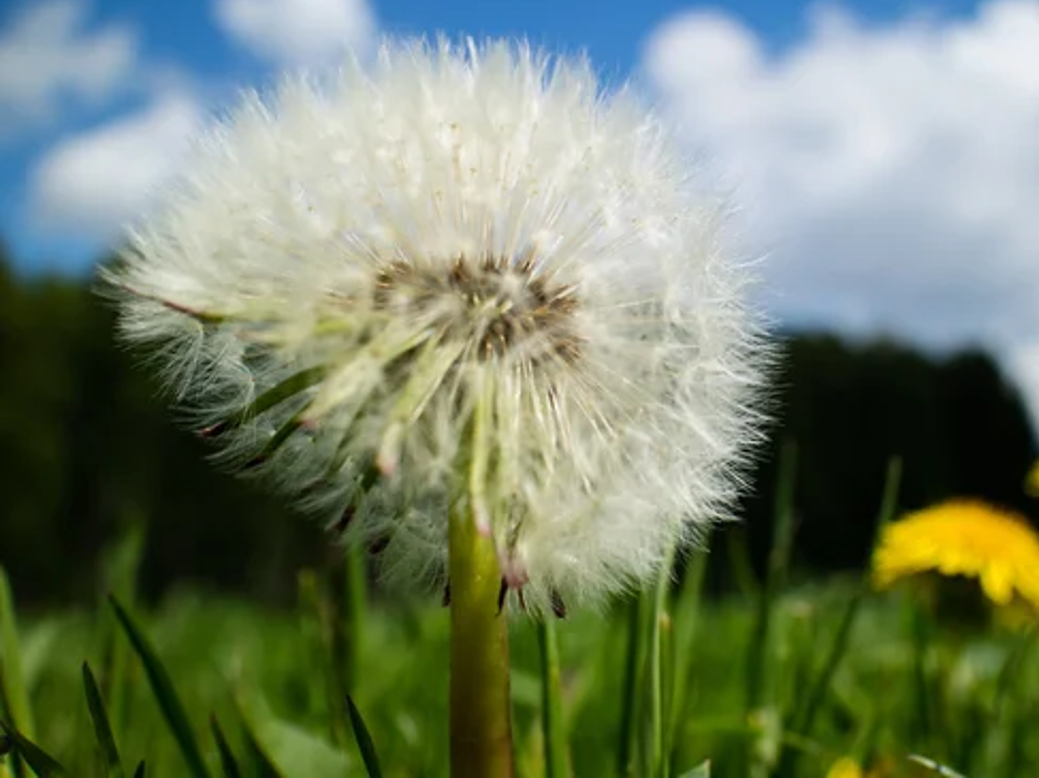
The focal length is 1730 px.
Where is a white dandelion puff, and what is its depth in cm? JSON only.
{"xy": [459, 312], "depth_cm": 11.7}
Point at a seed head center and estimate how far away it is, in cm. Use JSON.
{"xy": [485, 305], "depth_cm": 11.8}
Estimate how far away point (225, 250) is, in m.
0.12
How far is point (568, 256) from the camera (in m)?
0.12
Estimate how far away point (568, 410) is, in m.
0.12
